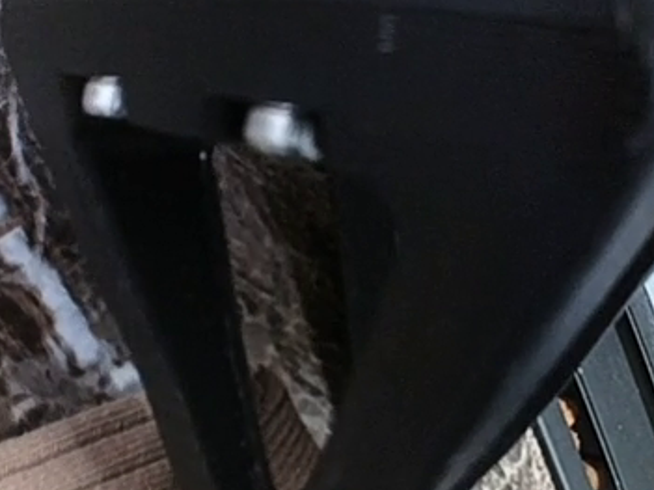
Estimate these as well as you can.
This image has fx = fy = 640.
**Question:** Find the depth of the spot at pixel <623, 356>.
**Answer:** 14.8 cm

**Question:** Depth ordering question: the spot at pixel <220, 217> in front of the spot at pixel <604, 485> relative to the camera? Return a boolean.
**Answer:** true

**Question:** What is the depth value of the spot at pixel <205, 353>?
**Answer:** 7.1 cm

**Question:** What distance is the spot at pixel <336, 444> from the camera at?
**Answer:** 5.4 cm

